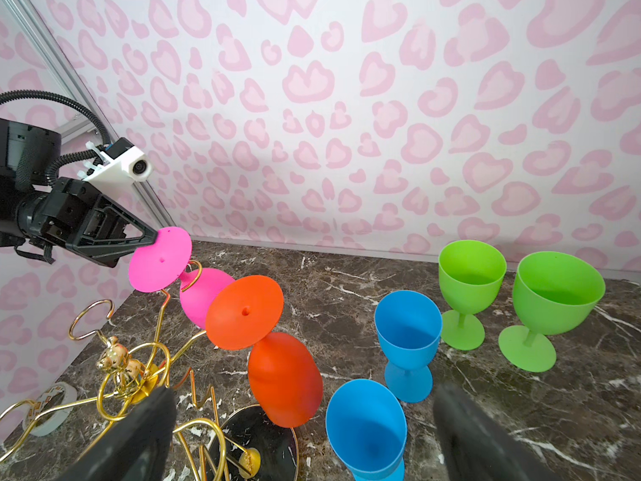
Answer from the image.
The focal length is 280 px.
Quick one: depth of the point at (x=558, y=470) in metres?
0.376 m.
Quick one: depth of the point at (x=177, y=25) in metres?
0.520 m.
Quick one: depth of the point at (x=30, y=346) in metres?
0.632 m.
Quick one: depth of the point at (x=323, y=6) in metres?
0.438 m.
Quick one: depth of the point at (x=261, y=439) in metres?
0.448 m.
Quick one: depth of the point at (x=558, y=263) in metres?
0.399 m.
